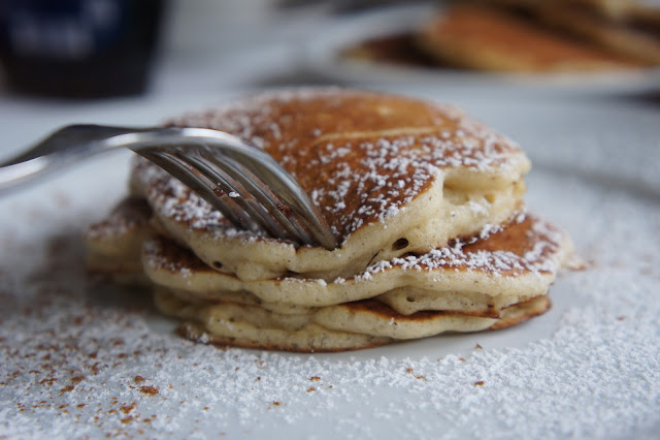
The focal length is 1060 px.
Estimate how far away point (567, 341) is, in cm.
24.4
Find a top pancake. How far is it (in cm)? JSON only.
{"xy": [349, 179], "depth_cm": 25.0}
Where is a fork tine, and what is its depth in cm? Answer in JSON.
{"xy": [233, 187], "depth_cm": 23.5}
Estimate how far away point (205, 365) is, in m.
0.238
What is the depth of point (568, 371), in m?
0.231
